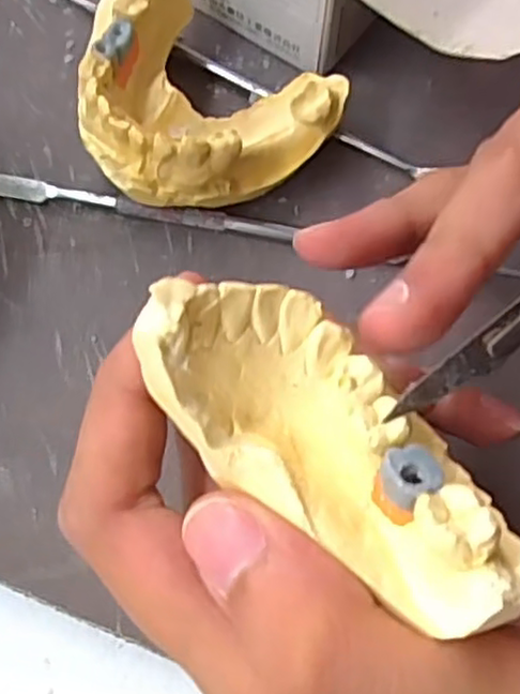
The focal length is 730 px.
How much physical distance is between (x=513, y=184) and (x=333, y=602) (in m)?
0.079

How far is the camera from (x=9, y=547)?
16.6cm

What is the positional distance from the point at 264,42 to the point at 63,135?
6.7 centimetres

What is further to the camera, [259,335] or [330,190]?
[330,190]

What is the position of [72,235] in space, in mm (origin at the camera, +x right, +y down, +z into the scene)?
(-53, -31, 202)

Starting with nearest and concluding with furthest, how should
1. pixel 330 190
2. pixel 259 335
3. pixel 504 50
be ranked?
1. pixel 259 335
2. pixel 504 50
3. pixel 330 190

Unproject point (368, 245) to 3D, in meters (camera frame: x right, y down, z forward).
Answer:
(0.020, -0.019, 0.142)

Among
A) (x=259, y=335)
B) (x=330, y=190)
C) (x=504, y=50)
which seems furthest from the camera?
(x=330, y=190)

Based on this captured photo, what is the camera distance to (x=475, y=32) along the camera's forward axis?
18.6 centimetres

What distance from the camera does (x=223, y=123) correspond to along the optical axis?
200 millimetres

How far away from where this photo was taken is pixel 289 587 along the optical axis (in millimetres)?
100

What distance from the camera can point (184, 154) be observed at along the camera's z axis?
6.92 inches

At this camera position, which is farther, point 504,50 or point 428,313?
point 504,50

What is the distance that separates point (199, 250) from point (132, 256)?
1.9 cm

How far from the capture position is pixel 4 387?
7.23 inches

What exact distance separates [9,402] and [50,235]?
0.050 m

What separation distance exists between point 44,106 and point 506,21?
0.130 metres

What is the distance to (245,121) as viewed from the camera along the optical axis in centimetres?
20.2

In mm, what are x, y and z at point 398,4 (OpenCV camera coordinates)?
(34, -86, 189)

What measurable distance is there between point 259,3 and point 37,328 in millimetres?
112

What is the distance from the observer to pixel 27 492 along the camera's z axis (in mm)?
174

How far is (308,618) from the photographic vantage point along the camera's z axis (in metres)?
0.096
